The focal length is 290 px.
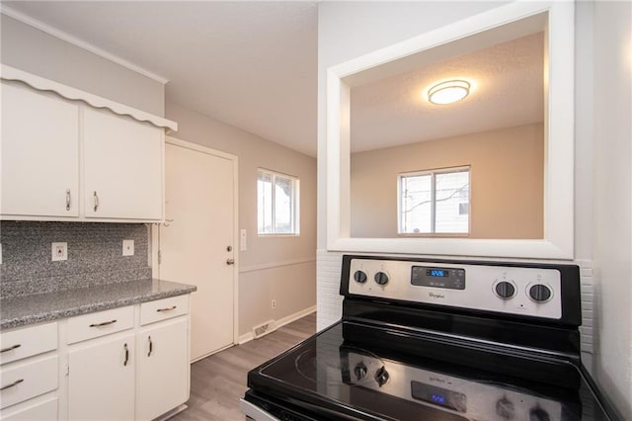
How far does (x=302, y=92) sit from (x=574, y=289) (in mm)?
2210

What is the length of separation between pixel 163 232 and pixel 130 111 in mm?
1029

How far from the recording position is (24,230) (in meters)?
1.59

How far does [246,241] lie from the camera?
3270 mm

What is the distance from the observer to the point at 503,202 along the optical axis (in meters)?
3.25

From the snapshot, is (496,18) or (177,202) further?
(177,202)

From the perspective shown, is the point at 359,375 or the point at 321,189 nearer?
the point at 359,375

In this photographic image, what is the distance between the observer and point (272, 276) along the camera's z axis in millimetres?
3654

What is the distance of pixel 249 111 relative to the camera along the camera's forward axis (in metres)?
2.76

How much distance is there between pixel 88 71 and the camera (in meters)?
1.78

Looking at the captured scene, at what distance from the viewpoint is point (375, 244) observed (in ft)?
3.57

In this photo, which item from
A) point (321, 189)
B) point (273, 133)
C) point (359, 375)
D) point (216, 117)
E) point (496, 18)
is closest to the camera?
point (359, 375)

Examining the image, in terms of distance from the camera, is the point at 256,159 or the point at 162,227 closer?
the point at 162,227

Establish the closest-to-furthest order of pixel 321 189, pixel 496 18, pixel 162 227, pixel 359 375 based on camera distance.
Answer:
pixel 359 375, pixel 496 18, pixel 321 189, pixel 162 227

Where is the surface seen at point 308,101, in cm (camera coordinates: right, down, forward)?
(-7, -99, 259)

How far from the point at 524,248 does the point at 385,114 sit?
2313 mm

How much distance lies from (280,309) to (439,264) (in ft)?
10.5

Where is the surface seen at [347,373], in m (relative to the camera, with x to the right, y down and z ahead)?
(0.08, 0.42, 0.73)

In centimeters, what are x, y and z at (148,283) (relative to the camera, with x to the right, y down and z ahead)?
(-120, 52, 204)

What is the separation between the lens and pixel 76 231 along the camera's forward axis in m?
1.79

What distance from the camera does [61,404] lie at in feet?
4.42

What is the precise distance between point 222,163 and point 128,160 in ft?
3.92

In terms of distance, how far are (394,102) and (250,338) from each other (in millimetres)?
2917
